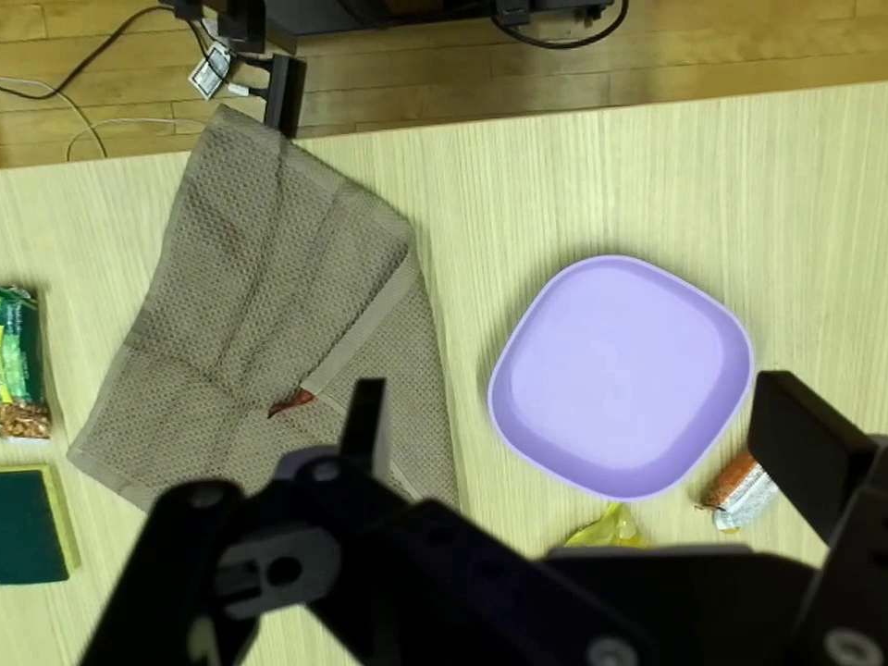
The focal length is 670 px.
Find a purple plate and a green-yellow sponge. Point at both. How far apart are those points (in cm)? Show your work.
Purple plate: pixel (624, 368), depth ≈ 55.0 cm
Green-yellow sponge: pixel (12, 493), depth ≈ 58.8 cm
Difference in the image plane ≈ 53.5 cm
Depth difference = 58.8 - 55.0 = 3.8 cm
Total distance = √(difference in the image plane² + depth difference²) = √(53.5² + 3.8²) = 53.6 cm
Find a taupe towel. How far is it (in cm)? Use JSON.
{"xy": [287, 303], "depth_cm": 54.4}
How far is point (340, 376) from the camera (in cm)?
55.5
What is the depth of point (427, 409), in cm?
55.2
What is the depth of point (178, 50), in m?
1.205
